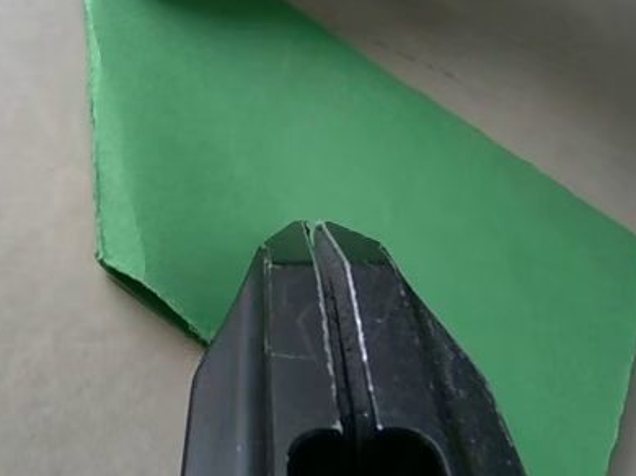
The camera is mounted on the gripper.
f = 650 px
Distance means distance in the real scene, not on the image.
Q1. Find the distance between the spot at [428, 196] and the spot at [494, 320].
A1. 0.024 metres

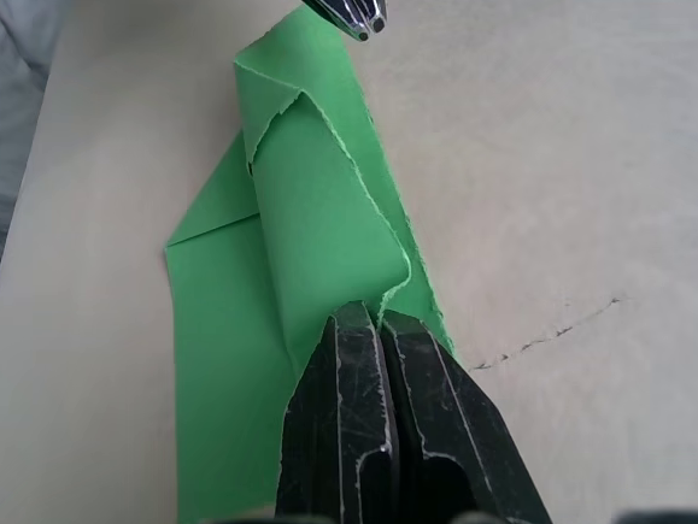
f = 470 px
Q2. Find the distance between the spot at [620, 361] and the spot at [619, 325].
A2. 0.008 metres

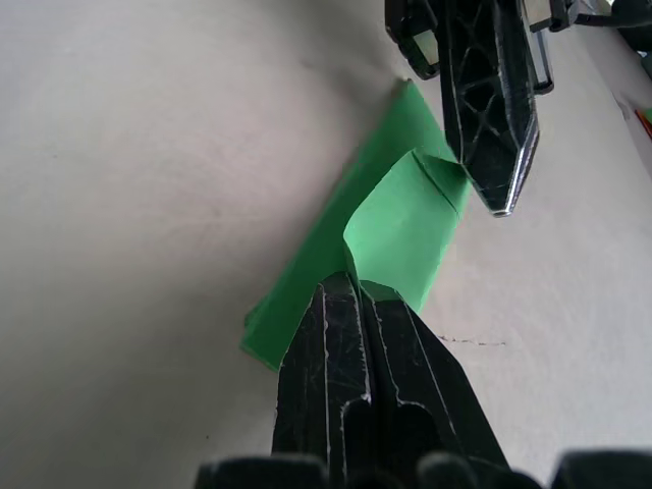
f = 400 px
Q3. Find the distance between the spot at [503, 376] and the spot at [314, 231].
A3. 0.089 metres

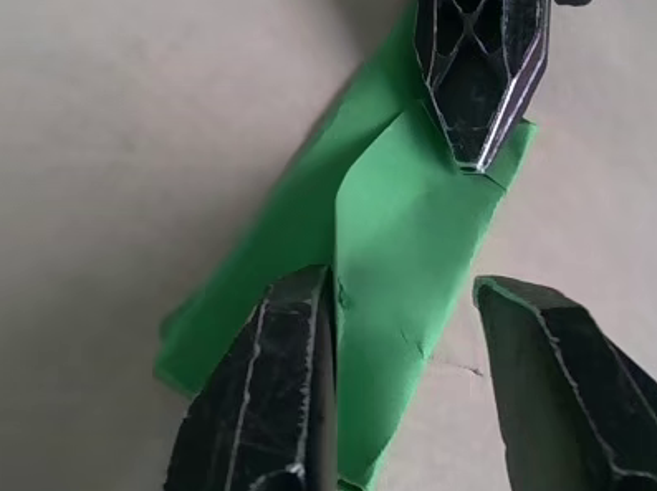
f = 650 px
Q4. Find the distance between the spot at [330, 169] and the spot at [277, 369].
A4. 0.072 metres

